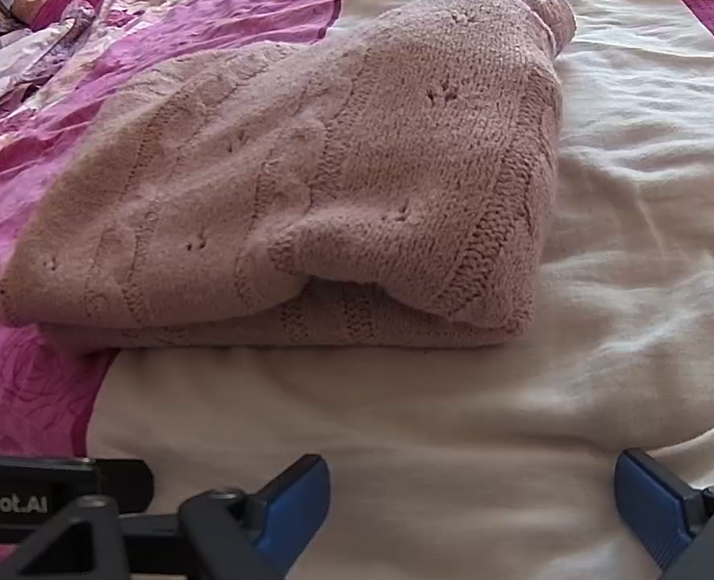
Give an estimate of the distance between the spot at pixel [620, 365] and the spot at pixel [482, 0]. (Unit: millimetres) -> Close to 152 millimetres.
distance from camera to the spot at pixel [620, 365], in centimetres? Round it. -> 15 centimetres or so.
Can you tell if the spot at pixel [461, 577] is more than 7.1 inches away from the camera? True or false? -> False
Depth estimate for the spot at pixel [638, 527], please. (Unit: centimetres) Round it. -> I'd say 11 centimetres.
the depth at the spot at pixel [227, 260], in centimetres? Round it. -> Somewhere near 18 centimetres.
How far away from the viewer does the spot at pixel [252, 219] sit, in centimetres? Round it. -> It's 19 centimetres away.
